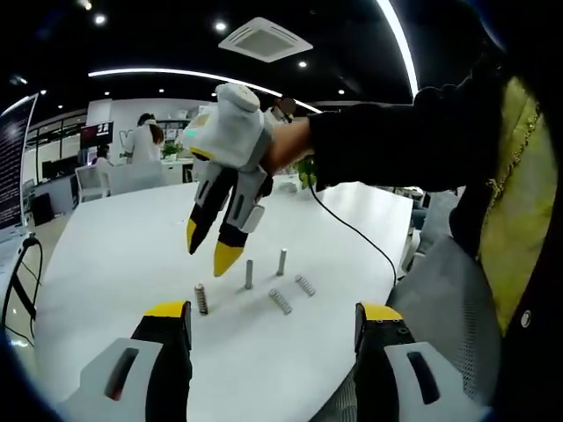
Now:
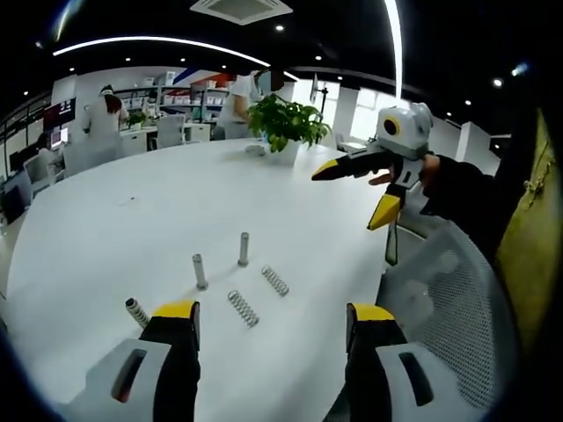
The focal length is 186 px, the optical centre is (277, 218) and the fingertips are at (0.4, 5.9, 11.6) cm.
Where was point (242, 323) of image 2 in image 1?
[279, 312]
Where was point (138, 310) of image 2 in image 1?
[203, 297]
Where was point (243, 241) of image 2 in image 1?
[282, 255]
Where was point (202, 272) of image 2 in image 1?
[251, 276]
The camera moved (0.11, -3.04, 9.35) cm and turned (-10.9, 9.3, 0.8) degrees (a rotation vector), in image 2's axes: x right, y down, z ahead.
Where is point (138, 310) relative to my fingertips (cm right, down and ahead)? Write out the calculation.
Match in image 1: (203, 297)
Lens distortion: too large to triangulate
Depth ≈ 13.4 cm
Right of the camera ≈ -14.3 cm
Down from the camera ≈ 9.5 cm
From the fingertips = (right, down, depth) - fingertips = (-14.3, 9.5, 13.4) - (0.4, 5.9, 11.6) = (-14.7, 3.6, 1.8) cm
Is that point where the fingertips would close? no
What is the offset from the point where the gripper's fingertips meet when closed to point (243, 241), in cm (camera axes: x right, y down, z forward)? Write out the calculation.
Match in image 1: (282, 255)
Lens distortion: small
Corrected for the turn = (282, 255) rotated by (10.9, -9.3, -0.8) degrees = (252, 219)
Shift in y = 219 - 241 = -22 px
Pixels from centre = 219 - 218 = 1 px
Depth = (focal length × move down - pixels from centre × move ahead) / shift = (186 × (-3.04) - 1 × 9.35) / (-22) = (-565.44 - 9.35) / (-22) = -574.79 / (-22) = 26.1 cm
Right of the camera = (x - centre x) × depth / focal length = (243 - 277) × 26.1 / 186 = -4.8 cm
Down from the camera = (y - centre y) × depth / focal length = (241 - 218) × 26.1 / 186 = 3.2 cm
From the fingertips = (right, down, depth) - fingertips = (-4.8, 3.2, 26.1) - (0.4, 5.9, 11.6) = (-5.2, -2.7, 14.5) cm
Is that point where the fingertips would close? no
